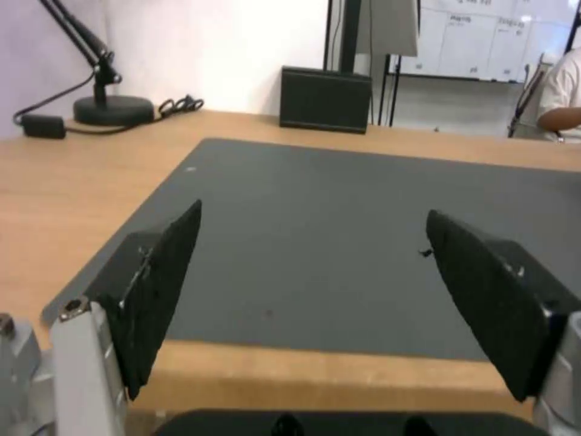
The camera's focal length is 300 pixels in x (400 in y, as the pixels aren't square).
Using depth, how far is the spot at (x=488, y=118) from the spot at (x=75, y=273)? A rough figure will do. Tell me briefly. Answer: Straight line: 368 cm.
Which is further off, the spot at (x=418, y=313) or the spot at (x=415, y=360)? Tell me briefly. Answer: I'd go with the spot at (x=418, y=313).
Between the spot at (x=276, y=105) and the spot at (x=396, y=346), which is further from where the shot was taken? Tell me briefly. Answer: The spot at (x=276, y=105), it's more distant.
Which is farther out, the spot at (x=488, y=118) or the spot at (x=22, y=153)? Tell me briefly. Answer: The spot at (x=488, y=118) is farther.
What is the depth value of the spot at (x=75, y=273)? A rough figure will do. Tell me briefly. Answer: Roughly 22 cm.
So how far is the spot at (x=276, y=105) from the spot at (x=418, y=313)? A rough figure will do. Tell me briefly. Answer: Roughly 64 cm.
